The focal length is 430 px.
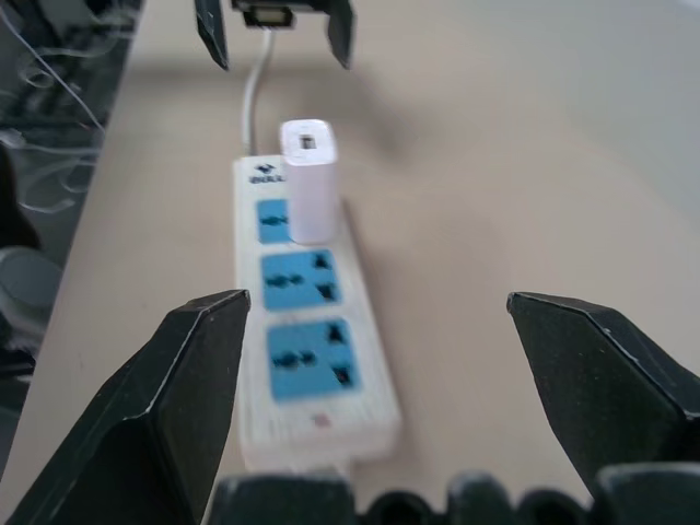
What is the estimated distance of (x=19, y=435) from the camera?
0.530 ft

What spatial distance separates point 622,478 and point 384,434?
0.389 ft

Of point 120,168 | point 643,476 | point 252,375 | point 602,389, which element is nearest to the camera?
point 643,476

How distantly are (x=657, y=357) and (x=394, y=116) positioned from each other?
0.30m

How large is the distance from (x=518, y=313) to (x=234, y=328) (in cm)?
6.5

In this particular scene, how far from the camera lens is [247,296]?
10.5 cm

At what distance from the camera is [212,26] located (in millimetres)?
258

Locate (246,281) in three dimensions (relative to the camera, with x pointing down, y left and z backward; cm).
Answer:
(0.9, 4.3, -19.2)

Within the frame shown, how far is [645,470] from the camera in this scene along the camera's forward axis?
0.161 ft

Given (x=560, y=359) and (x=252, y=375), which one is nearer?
(x=560, y=359)

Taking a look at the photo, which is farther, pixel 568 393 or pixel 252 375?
pixel 252 375

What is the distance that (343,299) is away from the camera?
189mm

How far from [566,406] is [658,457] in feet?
0.07

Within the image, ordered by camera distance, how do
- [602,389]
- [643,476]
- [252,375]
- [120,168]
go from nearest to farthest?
[643,476], [602,389], [252,375], [120,168]

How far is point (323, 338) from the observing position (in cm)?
17.4

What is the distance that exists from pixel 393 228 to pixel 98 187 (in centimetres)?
18.6

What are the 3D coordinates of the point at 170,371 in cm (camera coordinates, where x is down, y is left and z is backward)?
(1.6, 2.5, -6.2)

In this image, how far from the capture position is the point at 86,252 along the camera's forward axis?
0.747 ft

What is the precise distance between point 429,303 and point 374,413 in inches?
2.79

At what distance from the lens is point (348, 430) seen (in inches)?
6.09

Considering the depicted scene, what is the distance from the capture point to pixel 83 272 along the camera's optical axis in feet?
0.71

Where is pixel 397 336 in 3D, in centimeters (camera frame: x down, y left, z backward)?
(3.4, -2.4, -19.6)

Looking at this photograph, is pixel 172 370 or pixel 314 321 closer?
pixel 172 370
